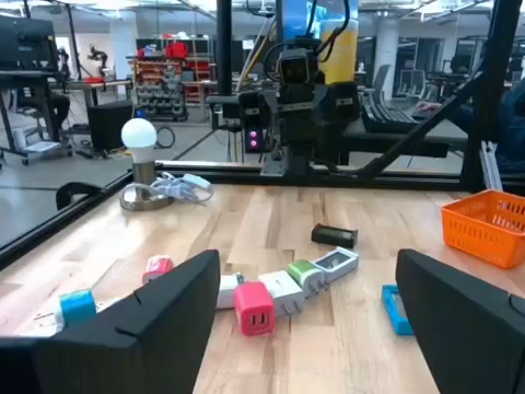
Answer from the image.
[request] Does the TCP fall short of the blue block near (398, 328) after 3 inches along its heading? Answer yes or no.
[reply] Yes
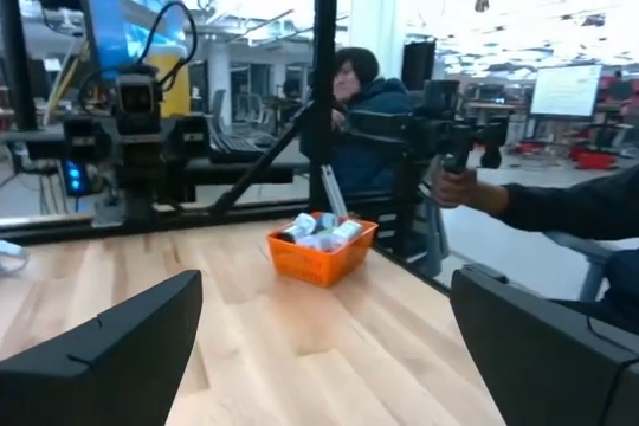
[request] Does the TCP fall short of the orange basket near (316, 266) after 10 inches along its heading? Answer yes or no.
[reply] Yes
